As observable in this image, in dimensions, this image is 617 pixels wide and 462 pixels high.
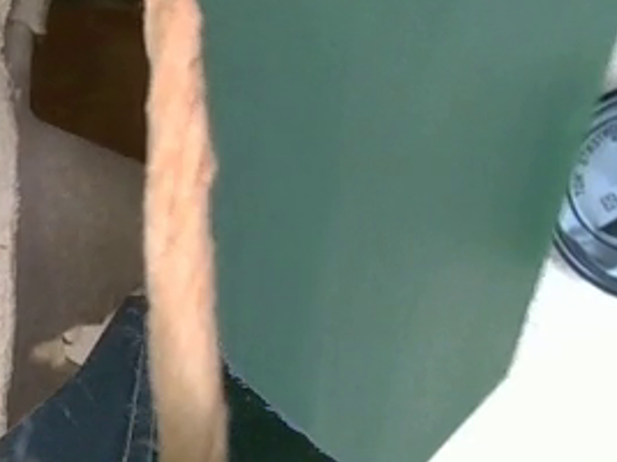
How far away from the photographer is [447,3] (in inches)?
8.09

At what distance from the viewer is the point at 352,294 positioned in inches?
7.67

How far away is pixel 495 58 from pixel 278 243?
10.0cm

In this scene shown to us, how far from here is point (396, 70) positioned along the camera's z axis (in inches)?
7.50

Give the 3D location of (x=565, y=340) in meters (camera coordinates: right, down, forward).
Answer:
(0.117, 0.051, 0.445)

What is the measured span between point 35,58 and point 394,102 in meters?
0.075

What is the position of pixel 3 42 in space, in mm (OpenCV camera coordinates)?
(-49, -31, 141)

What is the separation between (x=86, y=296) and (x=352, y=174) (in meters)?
0.063

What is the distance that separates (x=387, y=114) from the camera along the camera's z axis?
0.191m

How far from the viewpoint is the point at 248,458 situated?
0.273 feet

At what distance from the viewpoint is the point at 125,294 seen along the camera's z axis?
0.153 m

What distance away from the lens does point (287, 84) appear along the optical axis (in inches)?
6.19

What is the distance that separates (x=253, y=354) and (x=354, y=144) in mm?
47

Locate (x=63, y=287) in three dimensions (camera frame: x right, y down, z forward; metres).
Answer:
(-0.039, 0.009, 0.140)

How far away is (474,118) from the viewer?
9.17 inches

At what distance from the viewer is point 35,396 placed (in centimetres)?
13.6
